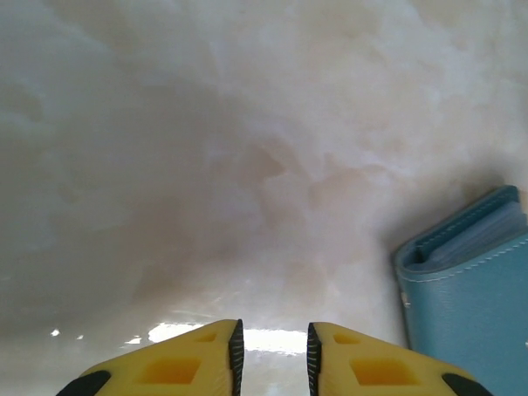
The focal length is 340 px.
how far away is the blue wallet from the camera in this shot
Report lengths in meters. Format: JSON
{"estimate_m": 0.123}

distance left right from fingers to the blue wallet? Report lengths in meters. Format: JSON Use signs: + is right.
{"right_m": 0.073}

